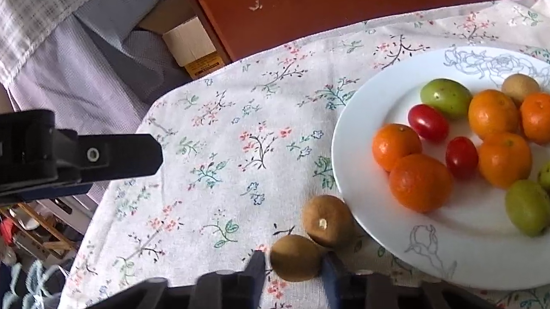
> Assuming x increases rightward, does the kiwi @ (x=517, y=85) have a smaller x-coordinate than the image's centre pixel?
no
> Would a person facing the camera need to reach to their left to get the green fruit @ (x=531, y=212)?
yes
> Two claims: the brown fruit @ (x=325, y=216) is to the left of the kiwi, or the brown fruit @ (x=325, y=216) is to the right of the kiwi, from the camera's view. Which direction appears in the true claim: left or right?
left
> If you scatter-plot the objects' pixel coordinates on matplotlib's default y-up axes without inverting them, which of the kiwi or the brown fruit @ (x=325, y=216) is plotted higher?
the brown fruit
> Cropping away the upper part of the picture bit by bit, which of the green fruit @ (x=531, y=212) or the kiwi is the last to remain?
the green fruit
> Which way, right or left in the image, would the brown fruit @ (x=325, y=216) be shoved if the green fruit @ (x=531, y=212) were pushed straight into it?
left
